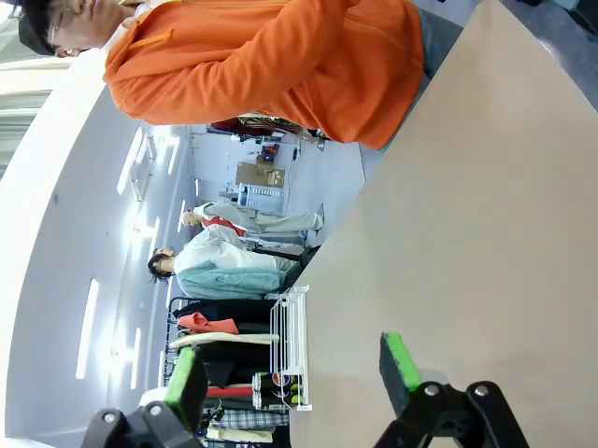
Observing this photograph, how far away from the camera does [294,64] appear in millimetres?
526

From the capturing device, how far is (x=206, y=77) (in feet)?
1.824

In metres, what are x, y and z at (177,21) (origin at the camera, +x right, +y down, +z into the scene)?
(-0.244, -0.446, 0.584)

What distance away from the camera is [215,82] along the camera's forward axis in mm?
548

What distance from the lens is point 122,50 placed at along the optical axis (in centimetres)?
57.1

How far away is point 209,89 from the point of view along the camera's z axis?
1.823 ft

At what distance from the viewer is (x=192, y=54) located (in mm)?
566

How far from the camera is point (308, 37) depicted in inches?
19.39

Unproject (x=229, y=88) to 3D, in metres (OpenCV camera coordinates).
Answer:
(-0.112, -0.254, 0.548)

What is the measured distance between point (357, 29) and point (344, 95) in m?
0.146

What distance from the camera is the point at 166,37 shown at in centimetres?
56.5

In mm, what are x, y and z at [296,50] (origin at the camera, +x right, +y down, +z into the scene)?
(4, -303, 507)

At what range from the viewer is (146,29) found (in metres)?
0.593
